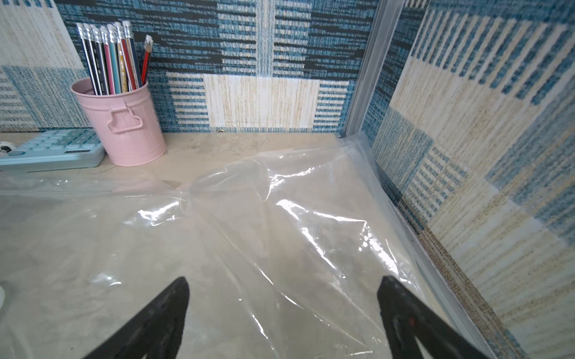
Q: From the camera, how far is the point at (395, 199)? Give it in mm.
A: roughly 391mm
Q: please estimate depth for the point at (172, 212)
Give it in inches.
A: roughly 11.2in
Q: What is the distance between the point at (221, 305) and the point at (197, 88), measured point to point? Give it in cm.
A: roughly 39.0cm
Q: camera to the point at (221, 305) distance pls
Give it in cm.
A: roughly 20.9cm
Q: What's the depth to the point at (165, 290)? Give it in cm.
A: roughly 8.3cm
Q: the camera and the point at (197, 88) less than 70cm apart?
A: yes
